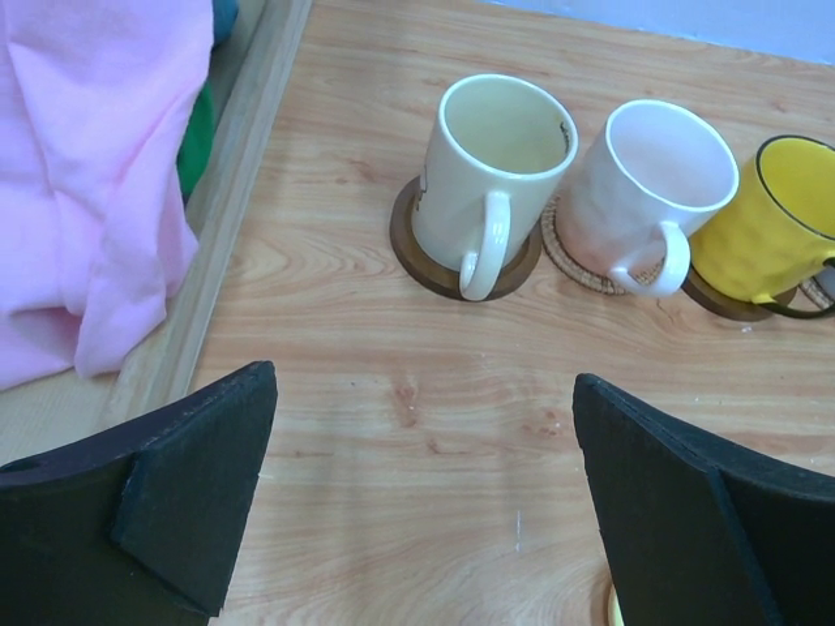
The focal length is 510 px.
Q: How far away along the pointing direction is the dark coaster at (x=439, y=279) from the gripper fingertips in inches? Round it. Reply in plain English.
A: Only counting the approach direction, the dark coaster at (x=439, y=279) is forward of the fingertip plane by 6 inches.
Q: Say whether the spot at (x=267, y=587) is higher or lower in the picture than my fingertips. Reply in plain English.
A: In the picture, the spot at (x=267, y=587) appears lower than the fingertips.
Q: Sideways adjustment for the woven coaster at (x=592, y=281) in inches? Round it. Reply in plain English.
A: Seen from the wrist camera, the woven coaster at (x=592, y=281) is offset from the fingertips by 5 inches to the right.
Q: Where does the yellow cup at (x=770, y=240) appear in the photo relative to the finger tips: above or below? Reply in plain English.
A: In the photo, the yellow cup at (x=770, y=240) is above the finger tips.
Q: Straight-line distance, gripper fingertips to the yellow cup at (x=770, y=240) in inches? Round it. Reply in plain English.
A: The yellow cup at (x=770, y=240) lies roughly 11 inches from the fingertips.
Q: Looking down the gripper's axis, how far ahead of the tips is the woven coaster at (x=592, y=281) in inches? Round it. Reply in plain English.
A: Along the gripper's pointing direction, the woven coaster at (x=592, y=281) lies ahead of the fingertips by 7 inches.
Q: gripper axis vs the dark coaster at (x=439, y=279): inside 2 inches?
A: no
